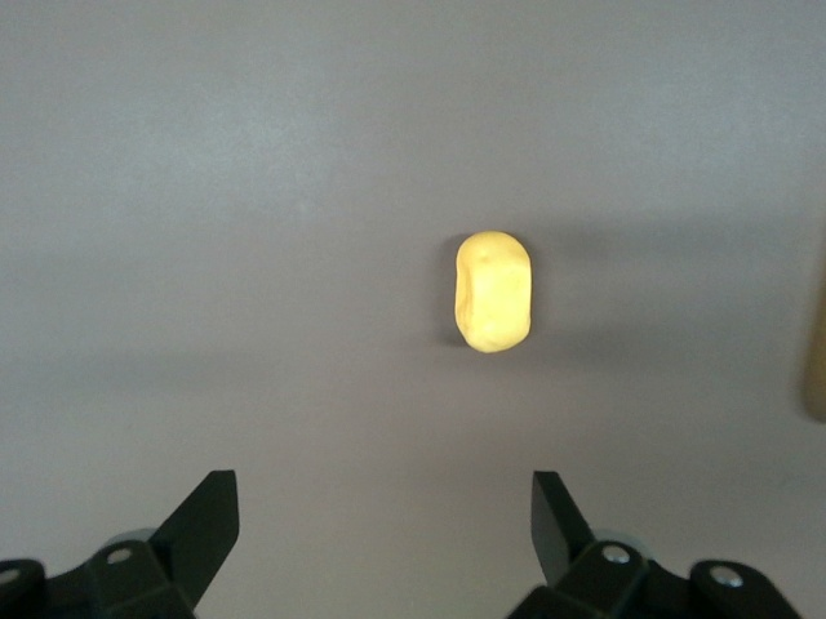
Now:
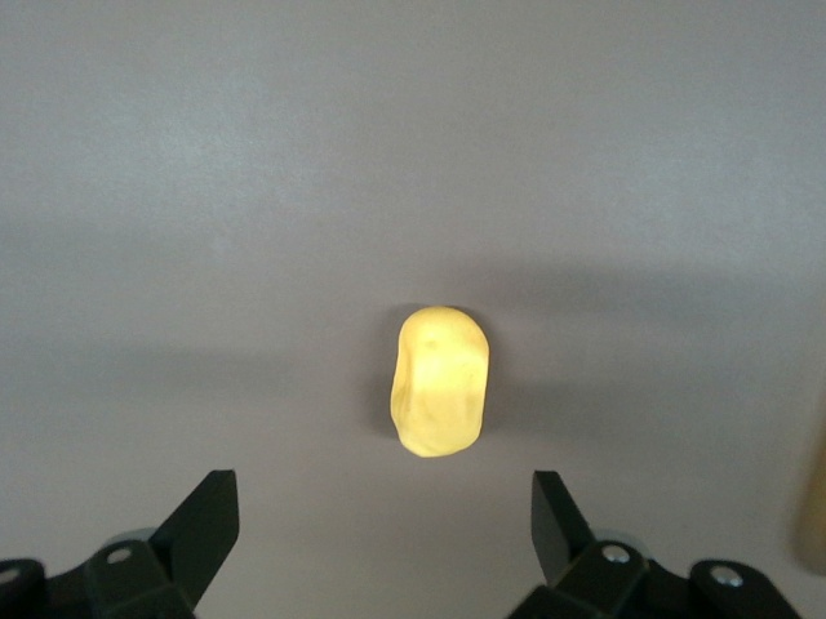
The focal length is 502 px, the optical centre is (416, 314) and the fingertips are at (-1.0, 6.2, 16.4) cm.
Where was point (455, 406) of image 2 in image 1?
[508, 306]
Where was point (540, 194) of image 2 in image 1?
[557, 130]
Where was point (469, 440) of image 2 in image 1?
[522, 333]
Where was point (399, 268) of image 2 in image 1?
[449, 206]
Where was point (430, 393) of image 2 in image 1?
[488, 298]
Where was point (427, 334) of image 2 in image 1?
[480, 252]
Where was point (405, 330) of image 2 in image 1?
[461, 253]
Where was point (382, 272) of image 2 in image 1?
[436, 211]
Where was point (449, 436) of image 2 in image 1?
[506, 330]
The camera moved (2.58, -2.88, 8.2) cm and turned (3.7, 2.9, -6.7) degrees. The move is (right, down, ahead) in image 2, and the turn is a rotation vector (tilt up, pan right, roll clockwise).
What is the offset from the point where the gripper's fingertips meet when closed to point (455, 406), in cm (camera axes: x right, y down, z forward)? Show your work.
In image 1: (508, 306)
Lens distortion: small
With the camera's turn undone = (508, 306) rotated by (-3.7, -2.9, 6.7) degrees = (481, 348)
Disparity in y = 348 − 406 = -58 px
Pixels from centre = 348 − 314 = 34 px
Depth = (focal length × move down − pixels from centre × move ahead) / disparity = (502 × (-2.88) − 34 × 8.2) / (-58) = (-1445.76 − 278.8) / (-58) = -1724.56 / (-58) = 29.7 cm
Right of the camera = (x − centre x) × depth / focal length = (455 − 416) × 29.7 / 502 = 2.3 cm
Down from the camera = (y − centre y) × depth / focal length = (406 − 314) × 29.7 / 502 = 5.4 cm
Offset = (right, down, depth) − fingertips = (2.3, 5.4, 29.7) − (-1.0, 6.2, 16.4) = (3.3, -0.8, 13.3) cm
Would the fingertips close on that exact spot? no
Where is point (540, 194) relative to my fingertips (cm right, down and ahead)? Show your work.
In image 1: (557, 130)
Lens distortion: small, but the point shifts too little to triangulate reliably
Depth by eye ≈ 31.4 cm
Right of the camera = (x − centre x) × depth / focal length = (540 − 416) × 31.4 / 502 = 7.8 cm
Down from the camera = (y − centre y) × depth / focal length = (194 − 314) × 31.4 / 502 = -7.5 cm
Offset = (right, down, depth) − fingertips = (7.8, -7.5, 31.4) − (-1.0, 6.2, 16.4) = (8.8, -13.7, 15.0) cm
Would the fingertips close on that exact spot? no
